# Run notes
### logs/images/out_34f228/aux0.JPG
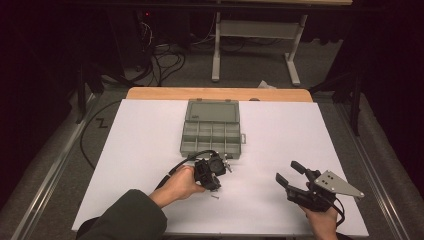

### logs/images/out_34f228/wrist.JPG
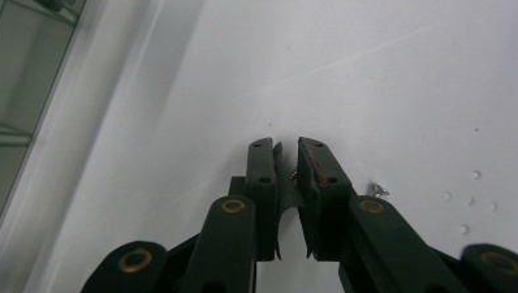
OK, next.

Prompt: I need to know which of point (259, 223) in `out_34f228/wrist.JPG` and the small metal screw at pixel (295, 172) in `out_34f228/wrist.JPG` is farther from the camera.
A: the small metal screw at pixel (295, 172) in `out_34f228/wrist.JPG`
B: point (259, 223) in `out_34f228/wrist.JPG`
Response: A

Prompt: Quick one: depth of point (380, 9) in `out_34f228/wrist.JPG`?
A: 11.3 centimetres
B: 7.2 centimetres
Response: A

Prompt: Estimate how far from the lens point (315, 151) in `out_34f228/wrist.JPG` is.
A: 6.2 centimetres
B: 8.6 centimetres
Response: B

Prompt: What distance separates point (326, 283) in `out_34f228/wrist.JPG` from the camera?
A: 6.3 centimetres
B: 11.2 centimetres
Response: B

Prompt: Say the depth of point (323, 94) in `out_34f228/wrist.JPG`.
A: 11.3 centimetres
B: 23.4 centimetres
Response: A

